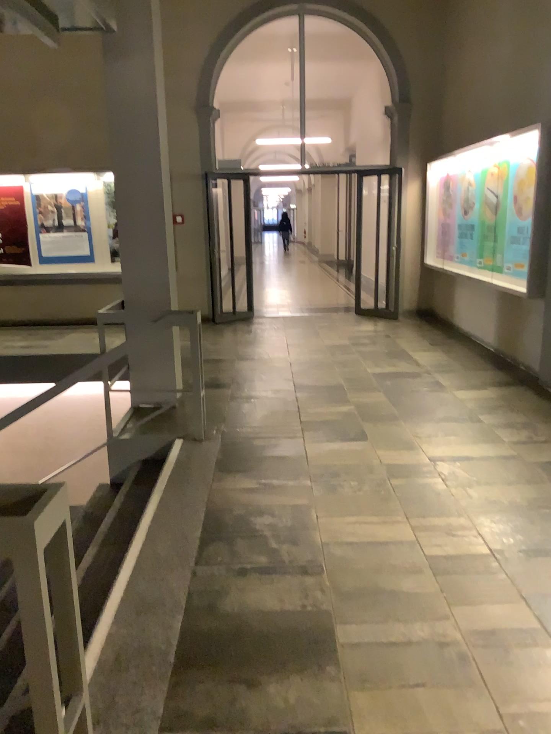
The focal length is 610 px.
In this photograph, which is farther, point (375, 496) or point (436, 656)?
point (375, 496)

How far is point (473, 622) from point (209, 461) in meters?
1.96

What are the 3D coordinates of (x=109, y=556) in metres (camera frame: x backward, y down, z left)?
(-3.05, 0.99, 0.83)

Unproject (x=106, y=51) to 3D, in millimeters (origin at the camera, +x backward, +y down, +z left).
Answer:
(-4457, -2252, 1231)

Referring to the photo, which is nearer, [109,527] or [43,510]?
[43,510]

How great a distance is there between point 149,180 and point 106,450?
203cm

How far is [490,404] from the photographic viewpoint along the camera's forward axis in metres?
4.75

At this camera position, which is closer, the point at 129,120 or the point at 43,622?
the point at 43,622

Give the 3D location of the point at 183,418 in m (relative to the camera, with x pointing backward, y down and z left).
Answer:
(-4.60, 0.45, 0.69)

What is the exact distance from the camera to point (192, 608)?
239cm

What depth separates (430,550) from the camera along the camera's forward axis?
2.76 metres

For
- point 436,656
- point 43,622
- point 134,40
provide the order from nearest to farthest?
point 43,622 → point 436,656 → point 134,40

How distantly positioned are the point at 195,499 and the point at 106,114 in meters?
3.00

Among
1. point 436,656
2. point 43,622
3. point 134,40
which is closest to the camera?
point 43,622

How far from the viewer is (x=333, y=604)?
7.86 ft

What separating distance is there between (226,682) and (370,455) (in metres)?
2.04

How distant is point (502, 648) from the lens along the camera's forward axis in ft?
7.00

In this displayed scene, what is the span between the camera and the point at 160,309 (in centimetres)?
477

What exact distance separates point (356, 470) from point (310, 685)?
5.71 feet

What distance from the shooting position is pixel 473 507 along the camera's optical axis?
3.14m

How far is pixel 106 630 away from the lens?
7.45 feet

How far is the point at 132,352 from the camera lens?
4.43 metres

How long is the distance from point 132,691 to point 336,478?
5.89 ft
